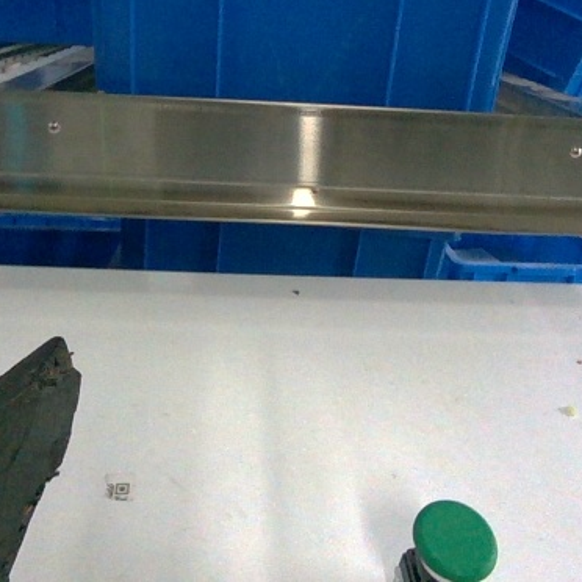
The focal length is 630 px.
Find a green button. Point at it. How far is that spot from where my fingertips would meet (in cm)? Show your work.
Where the fingertips would meet: pixel (333, 360), depth ~ 10.1 cm
Green button: pixel (452, 538), depth ~ 28.1 cm
Forward = object depth - fingertip depth = 28.1 - 10.1 = 18.0 cm
Right of the fingertips ~ 7.0 cm
Down from the fingertips ~ 12.2 cm
Total distance = sqrt(forward**2 + right**2 + down**2) = sqrt(18.0**2 + 7.0**2 + 12.2**2) = 22.8 cm
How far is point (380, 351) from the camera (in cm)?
50.0
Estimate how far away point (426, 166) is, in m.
0.480
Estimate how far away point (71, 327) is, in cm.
50.6
